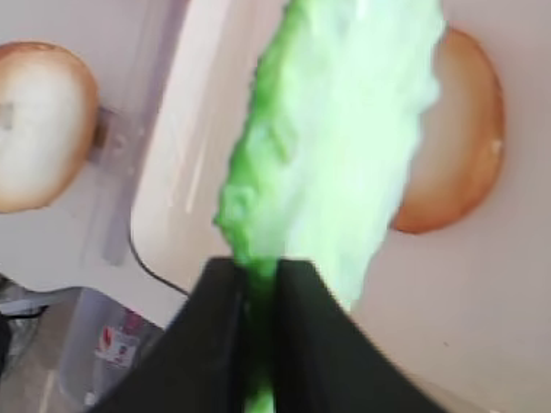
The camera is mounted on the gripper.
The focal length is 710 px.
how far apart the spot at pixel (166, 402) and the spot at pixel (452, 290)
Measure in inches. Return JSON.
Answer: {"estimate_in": 10.7}
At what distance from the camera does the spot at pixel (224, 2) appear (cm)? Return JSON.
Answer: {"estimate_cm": 38.2}
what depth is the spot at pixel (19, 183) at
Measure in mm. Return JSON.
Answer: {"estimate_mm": 382}
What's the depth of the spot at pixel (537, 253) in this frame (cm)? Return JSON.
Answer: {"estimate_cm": 31.5}
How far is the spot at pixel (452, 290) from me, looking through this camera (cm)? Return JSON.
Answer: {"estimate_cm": 33.3}
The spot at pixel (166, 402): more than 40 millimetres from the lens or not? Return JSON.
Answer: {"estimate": true}
